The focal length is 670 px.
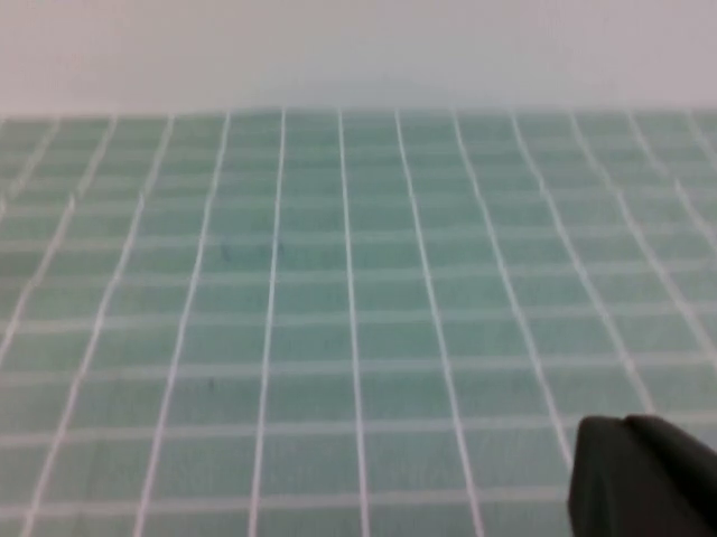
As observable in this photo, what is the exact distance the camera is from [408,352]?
1.216ft

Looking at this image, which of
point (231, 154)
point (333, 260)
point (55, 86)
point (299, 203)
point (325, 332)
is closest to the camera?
point (325, 332)

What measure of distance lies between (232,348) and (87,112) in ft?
1.077

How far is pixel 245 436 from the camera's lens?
32.7cm

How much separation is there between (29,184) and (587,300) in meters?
0.399

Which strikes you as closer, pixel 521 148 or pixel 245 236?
pixel 245 236

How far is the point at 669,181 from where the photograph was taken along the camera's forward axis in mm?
501

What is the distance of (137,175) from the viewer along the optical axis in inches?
20.22

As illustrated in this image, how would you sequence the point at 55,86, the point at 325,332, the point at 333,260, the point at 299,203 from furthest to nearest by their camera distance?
the point at 55,86
the point at 299,203
the point at 333,260
the point at 325,332

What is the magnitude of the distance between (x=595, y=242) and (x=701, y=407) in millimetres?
139

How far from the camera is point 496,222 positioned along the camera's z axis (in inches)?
18.36

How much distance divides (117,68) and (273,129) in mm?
140

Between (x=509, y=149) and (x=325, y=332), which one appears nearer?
(x=325, y=332)

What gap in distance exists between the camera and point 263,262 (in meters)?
0.432

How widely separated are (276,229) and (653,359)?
245 mm

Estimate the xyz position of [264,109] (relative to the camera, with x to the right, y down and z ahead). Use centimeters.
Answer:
(-7.3, -14.7, 58.9)

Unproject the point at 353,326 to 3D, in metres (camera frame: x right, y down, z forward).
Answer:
(0.002, 0.028, 0.387)

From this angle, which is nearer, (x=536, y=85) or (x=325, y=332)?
(x=325, y=332)

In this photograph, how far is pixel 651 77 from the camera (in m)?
0.574

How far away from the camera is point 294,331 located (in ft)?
1.256

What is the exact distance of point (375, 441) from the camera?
1.067 ft

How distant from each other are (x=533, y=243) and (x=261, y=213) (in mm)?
187

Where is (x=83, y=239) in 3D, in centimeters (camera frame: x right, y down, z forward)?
(-17.6, -2.5, 45.0)
